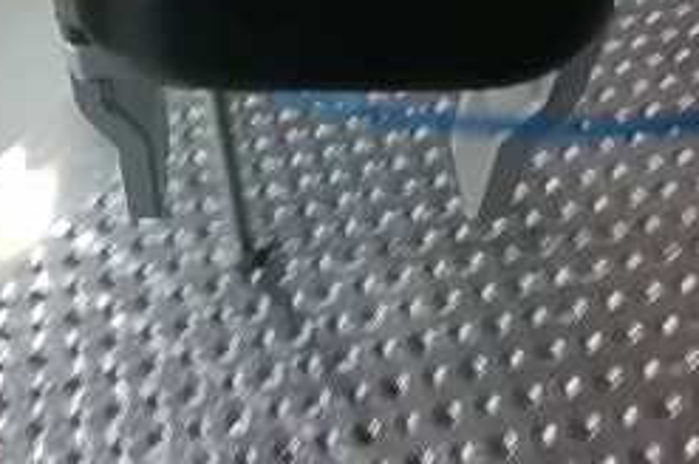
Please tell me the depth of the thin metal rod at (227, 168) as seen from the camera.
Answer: About 31.1 centimeters.
